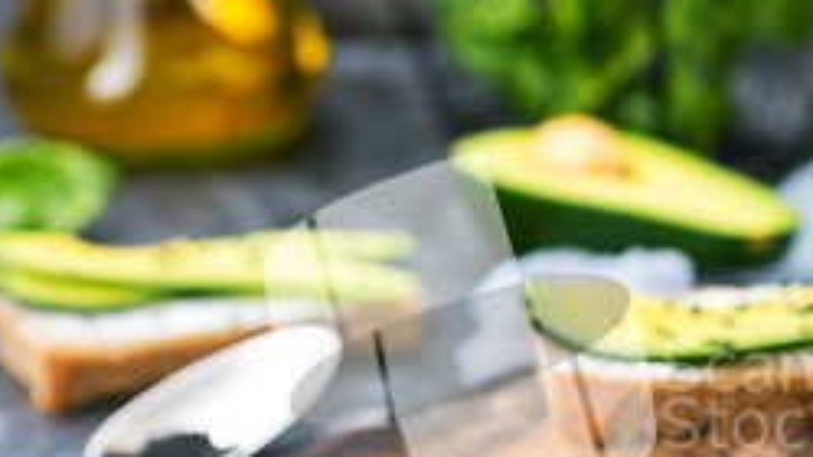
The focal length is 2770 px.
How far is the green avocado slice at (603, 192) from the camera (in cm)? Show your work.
Opposite edges: (490, 181), (788, 203)
Actual span ≈ 7.0 cm
Span in the image = √((788 − 490)² + (203 − 181)²) = 299 px
Depth = focal length × actual span / span in the image = 2770 × 7.0 / 299 = 64.8 cm
